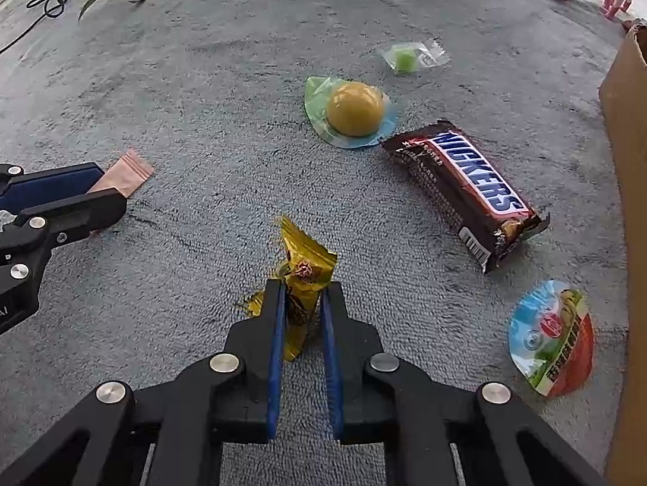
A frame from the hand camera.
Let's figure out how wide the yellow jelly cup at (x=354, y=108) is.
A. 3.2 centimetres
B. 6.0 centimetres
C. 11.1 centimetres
A. 3.2 centimetres
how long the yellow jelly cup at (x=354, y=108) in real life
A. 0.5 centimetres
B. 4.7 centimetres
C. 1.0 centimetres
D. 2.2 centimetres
B. 4.7 centimetres
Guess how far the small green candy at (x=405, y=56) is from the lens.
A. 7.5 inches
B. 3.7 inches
A. 7.5 inches
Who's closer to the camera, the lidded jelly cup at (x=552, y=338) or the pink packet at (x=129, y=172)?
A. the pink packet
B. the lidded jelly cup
B. the lidded jelly cup
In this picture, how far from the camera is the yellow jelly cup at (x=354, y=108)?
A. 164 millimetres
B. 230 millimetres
A. 164 millimetres
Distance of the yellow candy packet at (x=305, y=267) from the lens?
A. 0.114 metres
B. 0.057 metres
A. 0.114 metres
